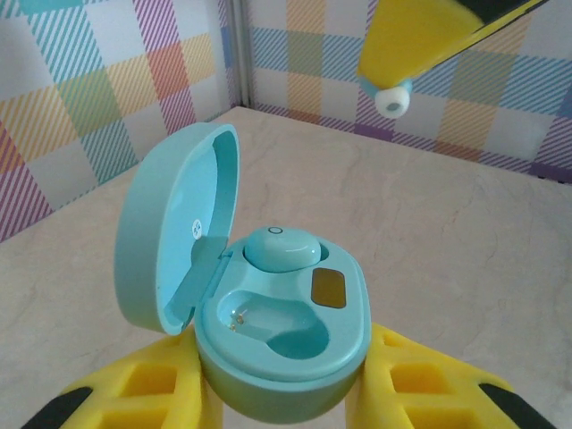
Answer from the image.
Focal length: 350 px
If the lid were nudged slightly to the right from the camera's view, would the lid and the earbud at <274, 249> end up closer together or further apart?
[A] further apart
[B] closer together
B
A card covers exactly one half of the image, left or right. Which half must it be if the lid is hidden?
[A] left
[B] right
A
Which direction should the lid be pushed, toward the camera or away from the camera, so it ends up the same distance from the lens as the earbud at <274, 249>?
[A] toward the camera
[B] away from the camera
B
